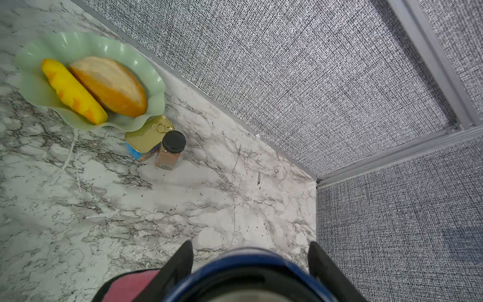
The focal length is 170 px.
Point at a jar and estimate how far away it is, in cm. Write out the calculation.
Location: (173, 143)
Edge pixels: (160, 146), (181, 153)
Span in pixels = √((181 − 160)² + (153 − 146)²) = 22 px
Actual span ≈ 4.2 cm
Distance from the camera = focal length × actual span / span in pixels = 170 × 4.2 / 22 = 32.5 cm
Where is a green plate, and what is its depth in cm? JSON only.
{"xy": [66, 47], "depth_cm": 34.0}
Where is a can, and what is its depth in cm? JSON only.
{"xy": [143, 140], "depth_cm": 35.4}
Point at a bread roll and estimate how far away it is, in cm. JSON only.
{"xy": [111, 83], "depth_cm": 34.2}
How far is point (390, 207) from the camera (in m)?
0.524
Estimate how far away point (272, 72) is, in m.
0.500
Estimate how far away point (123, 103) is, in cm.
36.0
